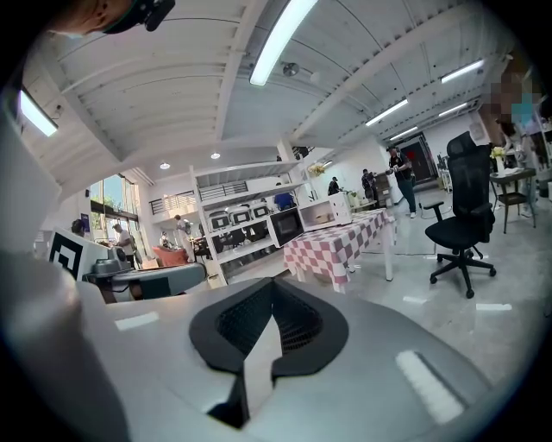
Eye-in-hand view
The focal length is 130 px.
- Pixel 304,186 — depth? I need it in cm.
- approx. 276.8 centimeters
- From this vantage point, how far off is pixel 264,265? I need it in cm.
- approx. 237.3 centimeters
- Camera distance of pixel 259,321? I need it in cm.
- approx. 8.4 centimeters
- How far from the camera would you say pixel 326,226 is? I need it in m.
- approx. 1.039 meters
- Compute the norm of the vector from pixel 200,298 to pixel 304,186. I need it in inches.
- approx. 113.5 inches
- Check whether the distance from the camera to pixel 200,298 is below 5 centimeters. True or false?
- false
